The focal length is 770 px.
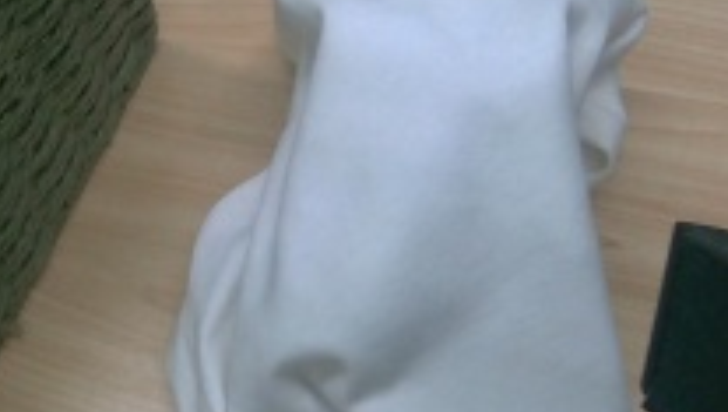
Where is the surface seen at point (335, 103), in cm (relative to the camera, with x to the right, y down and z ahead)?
(-0.8, -2.6, 19.9)

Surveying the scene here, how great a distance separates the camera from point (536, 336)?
0.620 feet

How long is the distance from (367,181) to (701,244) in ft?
0.351

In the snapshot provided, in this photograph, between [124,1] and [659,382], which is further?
[124,1]

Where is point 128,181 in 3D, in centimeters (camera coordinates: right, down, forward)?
(-8.4, -0.9, 26.3)

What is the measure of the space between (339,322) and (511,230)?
4.6 cm

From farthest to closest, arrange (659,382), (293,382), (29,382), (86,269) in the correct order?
(86,269), (29,382), (293,382), (659,382)

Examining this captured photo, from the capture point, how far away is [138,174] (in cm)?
26.5

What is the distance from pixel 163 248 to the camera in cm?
24.9

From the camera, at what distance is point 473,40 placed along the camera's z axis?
7.98 inches

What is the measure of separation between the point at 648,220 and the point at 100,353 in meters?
0.183

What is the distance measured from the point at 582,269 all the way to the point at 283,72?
149 millimetres

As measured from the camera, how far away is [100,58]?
0.819 ft

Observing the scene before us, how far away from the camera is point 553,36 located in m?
0.203

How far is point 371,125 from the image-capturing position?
195 mm

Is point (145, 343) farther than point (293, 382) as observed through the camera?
Yes

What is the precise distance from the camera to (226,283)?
0.214m

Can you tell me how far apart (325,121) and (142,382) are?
97 millimetres

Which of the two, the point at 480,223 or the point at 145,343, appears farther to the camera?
the point at 145,343

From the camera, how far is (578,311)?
19.0cm

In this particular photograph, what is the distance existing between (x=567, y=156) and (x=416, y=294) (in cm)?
5.0

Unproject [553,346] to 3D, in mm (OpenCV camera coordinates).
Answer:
(43, 33, 189)

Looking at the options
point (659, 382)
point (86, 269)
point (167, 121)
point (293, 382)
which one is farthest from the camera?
point (167, 121)
